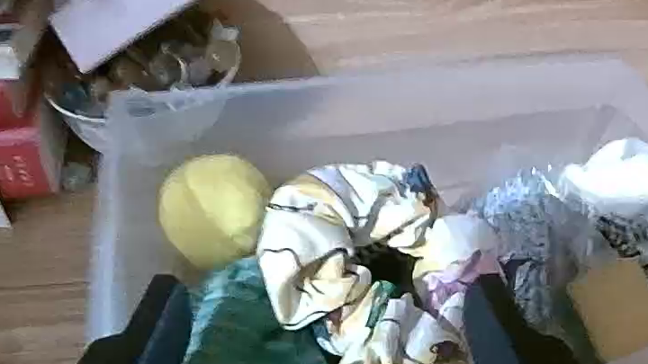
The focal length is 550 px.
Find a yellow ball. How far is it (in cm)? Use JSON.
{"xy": [212, 208], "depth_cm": 21.5}
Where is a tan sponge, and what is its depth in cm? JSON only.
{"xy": [617, 307], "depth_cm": 15.5}
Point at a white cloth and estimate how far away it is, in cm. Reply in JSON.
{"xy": [635, 182], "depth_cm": 20.5}
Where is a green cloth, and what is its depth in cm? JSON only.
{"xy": [239, 357], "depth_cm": 12.2}
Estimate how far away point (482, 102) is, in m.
0.260
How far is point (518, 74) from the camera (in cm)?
25.4
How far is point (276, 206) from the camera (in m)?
0.142
